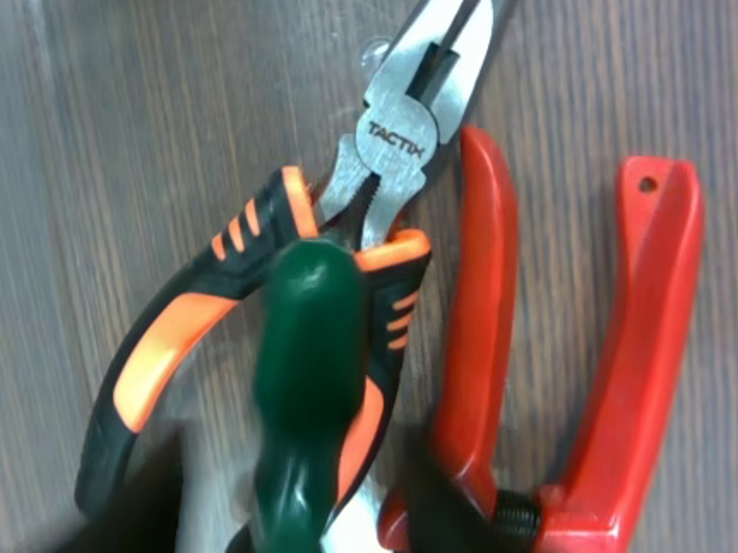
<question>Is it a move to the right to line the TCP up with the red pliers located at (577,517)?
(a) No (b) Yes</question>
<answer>b</answer>
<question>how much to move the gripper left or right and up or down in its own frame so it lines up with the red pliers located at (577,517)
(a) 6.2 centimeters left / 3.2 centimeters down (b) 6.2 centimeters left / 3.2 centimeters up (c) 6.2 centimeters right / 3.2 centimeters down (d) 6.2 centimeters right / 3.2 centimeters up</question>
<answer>c</answer>
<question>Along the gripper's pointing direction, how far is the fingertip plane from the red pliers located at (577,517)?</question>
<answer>1.2 centimeters</answer>
